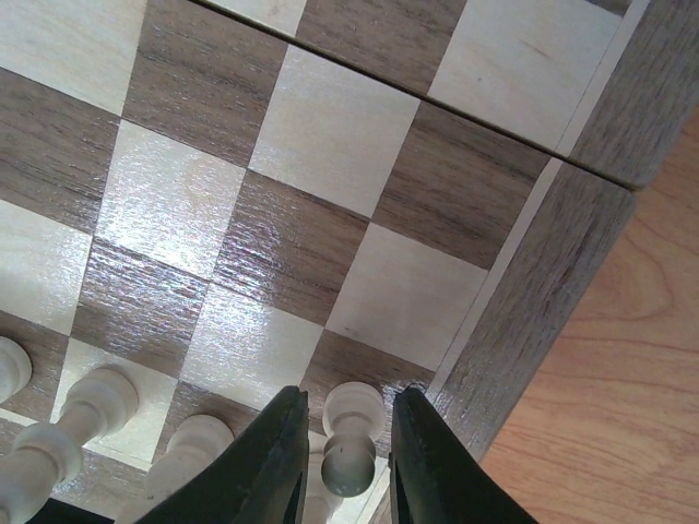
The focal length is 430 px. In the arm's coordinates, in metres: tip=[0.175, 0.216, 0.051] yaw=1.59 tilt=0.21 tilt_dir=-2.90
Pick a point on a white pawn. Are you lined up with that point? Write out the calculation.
White pawn: pixel (45, 459)
Going straight down, the gripper lands at: (354, 412)
Gap right in the image ≈ -0.064 m
Gap up in the image ≈ -0.005 m
Image right, in the arm's axes = (cos(yaw), sin(yaw)) = (cos(1.59), sin(1.59)) = (-0.019, 1.000)
Image up, in the arm's axes = (-sin(yaw), cos(yaw)) = (-1.000, -0.019)
Move = gap right × image right + gap up × image up = -0.064 × (-0.019, 1.000) + (-0.005) × (-1.000, -0.019) = (0.006, -0.064) m
Target = tip + move = (0.175, 0.216) + (0.006, -0.064) = (0.181, 0.152) m
Distance to move = √(0.006² + (-0.064)²) = 0.064 m
Lined up (within 0.02 m)? 0.064 ≥ 0.02, so no
